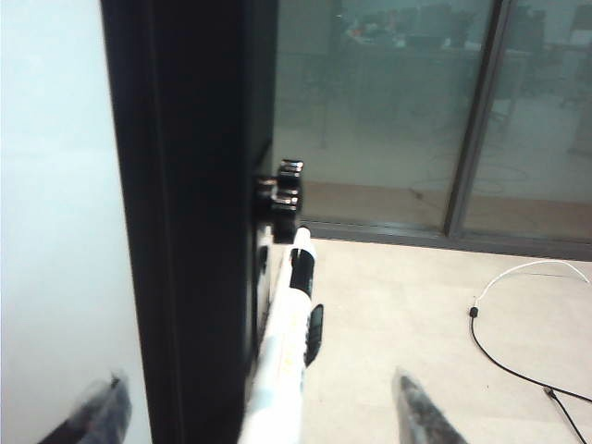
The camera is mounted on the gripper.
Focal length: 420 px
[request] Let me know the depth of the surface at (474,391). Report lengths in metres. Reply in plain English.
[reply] The camera is separated from the surface at (474,391) by 1.237 metres.
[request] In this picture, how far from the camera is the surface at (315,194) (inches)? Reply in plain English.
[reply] Measured from the camera, the surface at (315,194) is 69.4 inches away.
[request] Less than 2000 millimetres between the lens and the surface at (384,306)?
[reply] Yes.
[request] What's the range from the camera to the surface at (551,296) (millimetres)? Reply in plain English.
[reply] From where the picture was taken, the surface at (551,296) is about 1722 millimetres away.
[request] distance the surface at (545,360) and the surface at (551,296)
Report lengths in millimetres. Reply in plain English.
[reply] As the crow flies, the surface at (545,360) to the surface at (551,296) is 423 millimetres.
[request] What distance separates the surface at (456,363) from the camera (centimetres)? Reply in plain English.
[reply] The distance from the camera to the surface at (456,363) is 132.8 centimetres.
